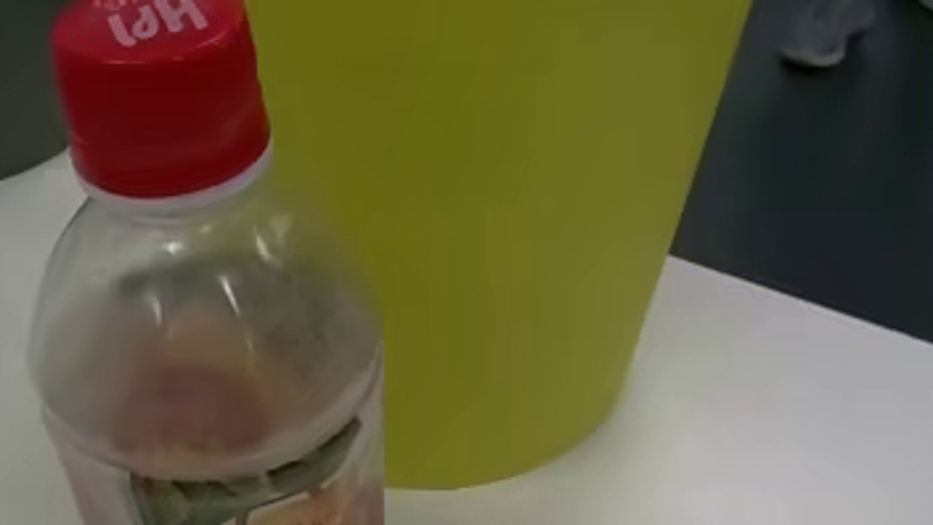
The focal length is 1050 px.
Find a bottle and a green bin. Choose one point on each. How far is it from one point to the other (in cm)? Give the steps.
Bottle: at (213, 409), depth ≈ 17.5 cm
Green bin: at (475, 11), depth ≈ 22.4 cm
Gap in the image plane ≈ 9.9 cm
Depth gap = 22.4 - 17.5 = 4.9 cm
Total distance = sqrt(gap in the image plane^2 + depth gap^2) = sqrt(9.9^2 + 4.9^2) = 11.0 cm
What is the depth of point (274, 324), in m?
0.173
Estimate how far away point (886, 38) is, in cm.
203.2
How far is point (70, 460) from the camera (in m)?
0.193
